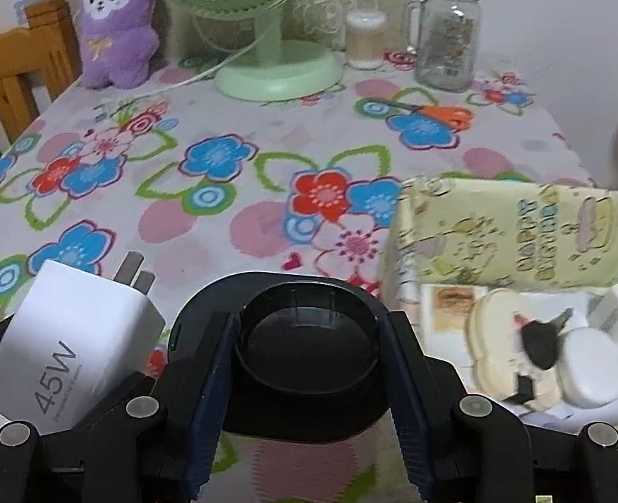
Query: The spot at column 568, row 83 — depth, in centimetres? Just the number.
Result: 61.6
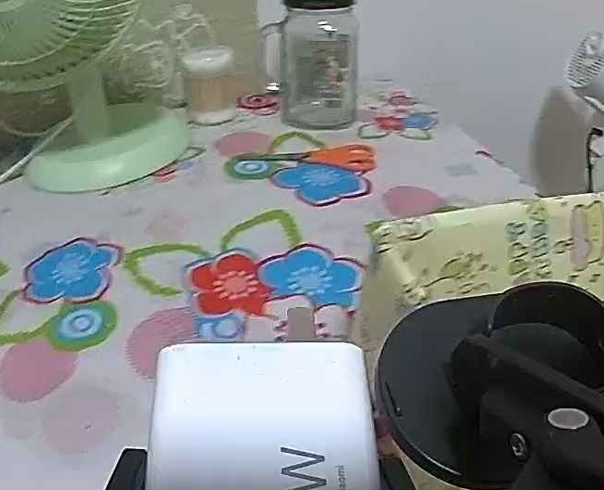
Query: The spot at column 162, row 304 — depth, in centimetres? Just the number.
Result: 36.3
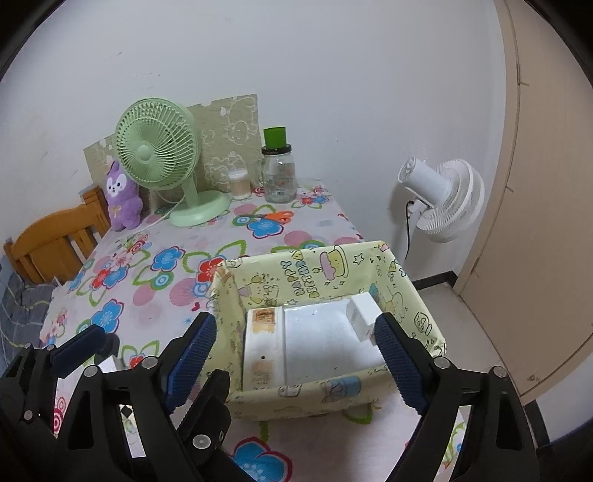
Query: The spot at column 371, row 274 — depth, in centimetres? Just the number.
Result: 27.8
